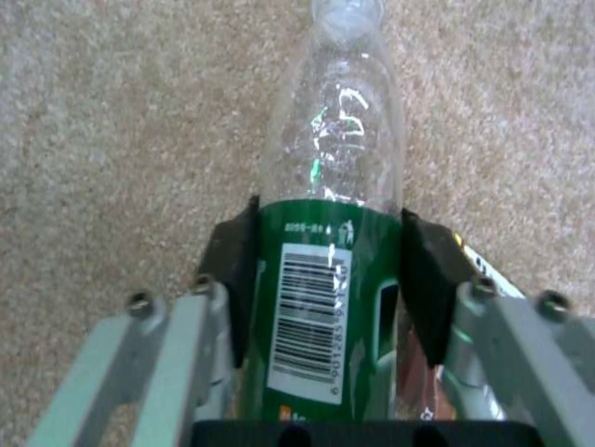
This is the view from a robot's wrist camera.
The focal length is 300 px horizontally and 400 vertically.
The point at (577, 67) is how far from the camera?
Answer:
19.9 cm
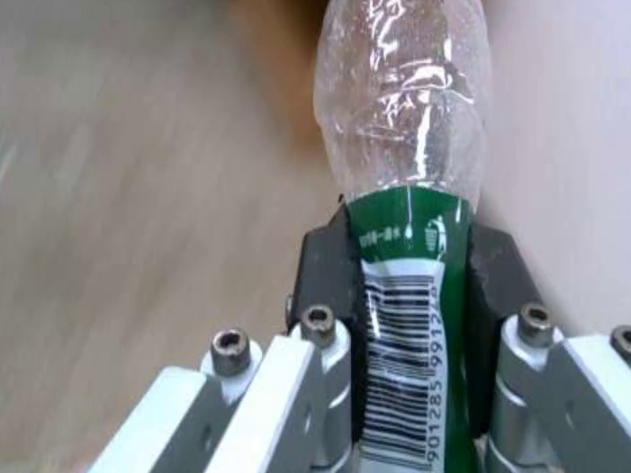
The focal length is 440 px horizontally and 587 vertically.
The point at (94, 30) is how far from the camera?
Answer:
84.4 cm
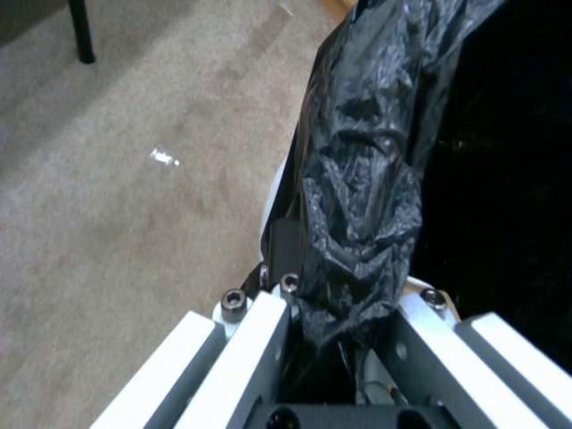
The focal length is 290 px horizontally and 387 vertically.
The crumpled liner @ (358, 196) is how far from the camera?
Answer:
8.3 cm
